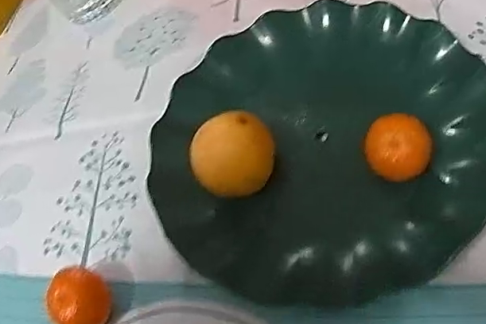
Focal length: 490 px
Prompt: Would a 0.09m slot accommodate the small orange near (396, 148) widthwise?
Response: Yes.

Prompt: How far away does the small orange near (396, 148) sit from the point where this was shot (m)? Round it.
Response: Depth: 0.27m.

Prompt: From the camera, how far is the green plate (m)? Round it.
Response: Approximately 0.29m.

